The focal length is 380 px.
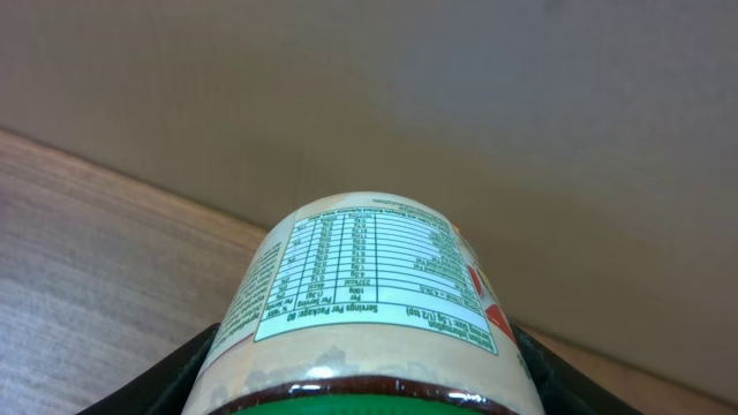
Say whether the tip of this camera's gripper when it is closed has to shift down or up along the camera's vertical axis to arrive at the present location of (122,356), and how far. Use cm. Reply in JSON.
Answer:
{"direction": "down", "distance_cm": 5.3}

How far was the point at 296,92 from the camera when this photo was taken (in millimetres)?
190

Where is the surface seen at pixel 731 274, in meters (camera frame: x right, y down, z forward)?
(0.190, 0.036, 0.193)

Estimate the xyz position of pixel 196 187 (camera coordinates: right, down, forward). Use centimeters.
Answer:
(-12.9, -1.5, 28.5)

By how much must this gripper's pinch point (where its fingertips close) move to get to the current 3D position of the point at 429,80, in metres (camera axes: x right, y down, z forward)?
(0.028, -0.090, 0.069)

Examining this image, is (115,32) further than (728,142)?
Yes

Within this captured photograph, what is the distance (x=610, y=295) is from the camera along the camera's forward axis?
23.4 centimetres

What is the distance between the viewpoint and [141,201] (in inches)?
11.12

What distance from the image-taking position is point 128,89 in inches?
8.91

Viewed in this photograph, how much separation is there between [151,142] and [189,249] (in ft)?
0.261

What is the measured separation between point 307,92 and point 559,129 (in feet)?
0.392

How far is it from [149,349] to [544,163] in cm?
24.4

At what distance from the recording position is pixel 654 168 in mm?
162

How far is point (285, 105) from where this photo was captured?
19.9 cm

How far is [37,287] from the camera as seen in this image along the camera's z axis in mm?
230

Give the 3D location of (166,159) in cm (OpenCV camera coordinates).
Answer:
(-14.4, -3.4, 27.0)

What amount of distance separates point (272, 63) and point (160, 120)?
10.5 centimetres

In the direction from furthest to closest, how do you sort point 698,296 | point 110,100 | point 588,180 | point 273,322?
point 110,100 → point 698,296 → point 588,180 → point 273,322

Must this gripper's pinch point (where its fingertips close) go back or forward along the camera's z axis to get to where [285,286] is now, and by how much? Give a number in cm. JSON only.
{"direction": "back", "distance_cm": 2.2}

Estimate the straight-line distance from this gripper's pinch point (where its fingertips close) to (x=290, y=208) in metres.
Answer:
0.186

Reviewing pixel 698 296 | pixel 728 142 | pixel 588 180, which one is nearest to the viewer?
pixel 728 142

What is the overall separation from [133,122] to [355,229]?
9.23 inches

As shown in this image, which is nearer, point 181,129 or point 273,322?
point 273,322

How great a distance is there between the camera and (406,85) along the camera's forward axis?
169mm

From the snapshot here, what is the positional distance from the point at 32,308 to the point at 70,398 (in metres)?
0.063

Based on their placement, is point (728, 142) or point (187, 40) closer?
point (728, 142)

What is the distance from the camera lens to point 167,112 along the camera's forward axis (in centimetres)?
23.2
